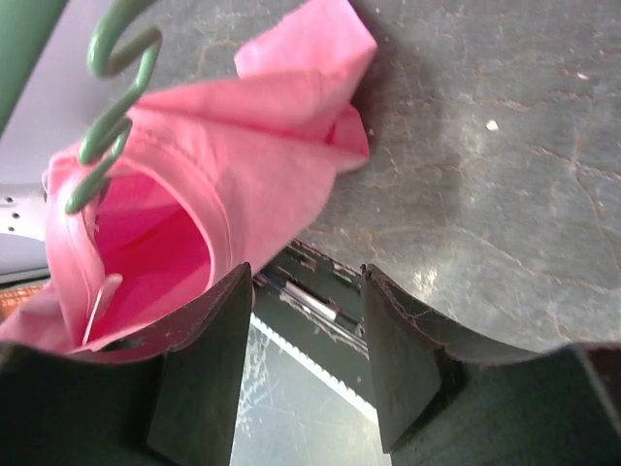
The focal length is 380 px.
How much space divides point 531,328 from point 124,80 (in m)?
0.66

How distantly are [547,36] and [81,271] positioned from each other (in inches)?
11.97

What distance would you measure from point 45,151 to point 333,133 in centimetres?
65.4

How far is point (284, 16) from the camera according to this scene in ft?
1.22

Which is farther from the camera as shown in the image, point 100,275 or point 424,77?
point 424,77

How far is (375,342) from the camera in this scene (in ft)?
0.40

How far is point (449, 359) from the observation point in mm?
61

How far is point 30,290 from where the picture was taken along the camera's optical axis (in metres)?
0.73

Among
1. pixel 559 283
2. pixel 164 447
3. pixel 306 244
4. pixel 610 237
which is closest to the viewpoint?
pixel 164 447

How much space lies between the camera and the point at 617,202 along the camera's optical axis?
0.22 meters

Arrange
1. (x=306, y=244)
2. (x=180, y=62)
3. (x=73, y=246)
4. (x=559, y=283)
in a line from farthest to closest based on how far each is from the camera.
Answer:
(x=180, y=62), (x=306, y=244), (x=559, y=283), (x=73, y=246)

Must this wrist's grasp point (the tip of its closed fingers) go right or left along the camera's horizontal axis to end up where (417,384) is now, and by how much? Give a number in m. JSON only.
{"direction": "right", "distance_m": 0.023}

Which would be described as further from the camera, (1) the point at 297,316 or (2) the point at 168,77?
(2) the point at 168,77

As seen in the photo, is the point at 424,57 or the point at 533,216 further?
the point at 424,57

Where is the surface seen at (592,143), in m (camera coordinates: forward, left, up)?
(0.227, -0.171, 0.055)

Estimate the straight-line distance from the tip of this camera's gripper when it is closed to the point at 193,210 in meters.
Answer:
0.07

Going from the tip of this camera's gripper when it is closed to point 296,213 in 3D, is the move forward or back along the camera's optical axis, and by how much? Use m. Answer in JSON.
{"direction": "forward", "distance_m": 0.094}

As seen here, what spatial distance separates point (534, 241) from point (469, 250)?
0.04 m

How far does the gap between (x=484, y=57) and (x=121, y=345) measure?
0.28m

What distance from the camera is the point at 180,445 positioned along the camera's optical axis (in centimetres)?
7.4

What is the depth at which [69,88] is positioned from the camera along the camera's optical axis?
681mm

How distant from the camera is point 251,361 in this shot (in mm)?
471

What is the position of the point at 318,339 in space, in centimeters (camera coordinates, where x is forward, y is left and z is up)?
(39.2, -0.9, -10.9)

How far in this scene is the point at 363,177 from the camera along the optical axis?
33.6 centimetres

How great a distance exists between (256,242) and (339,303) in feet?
0.56

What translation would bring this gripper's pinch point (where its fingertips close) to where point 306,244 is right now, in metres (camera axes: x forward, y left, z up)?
(0.241, 0.003, 0.007)

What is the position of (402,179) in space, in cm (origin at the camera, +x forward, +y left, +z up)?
(31.1, -7.5, 4.5)
